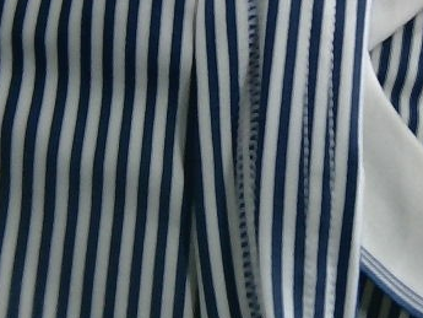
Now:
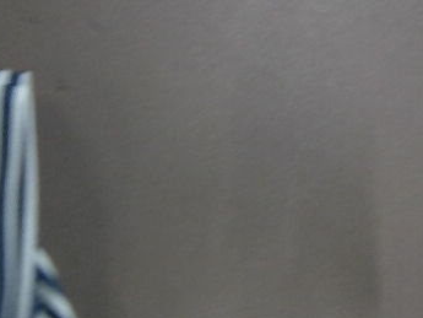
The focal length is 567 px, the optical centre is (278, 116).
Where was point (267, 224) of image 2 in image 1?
out of view
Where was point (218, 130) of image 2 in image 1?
out of view
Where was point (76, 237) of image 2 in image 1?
out of view
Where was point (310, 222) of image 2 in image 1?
out of view
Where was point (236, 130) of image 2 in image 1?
out of view
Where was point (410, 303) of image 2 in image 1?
out of view
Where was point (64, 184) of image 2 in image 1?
out of view
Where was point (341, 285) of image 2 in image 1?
out of view
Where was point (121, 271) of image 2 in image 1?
out of view
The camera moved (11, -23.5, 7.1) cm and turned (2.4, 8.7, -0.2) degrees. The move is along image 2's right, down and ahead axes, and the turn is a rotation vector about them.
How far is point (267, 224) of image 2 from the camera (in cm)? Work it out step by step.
Same point in image 1: out of view, so can't triangulate
Estimated depth ≈ 18.3 cm
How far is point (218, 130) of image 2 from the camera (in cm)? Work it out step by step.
Same point in image 1: out of view, so can't triangulate
Estimated depth ≈ 18.3 cm
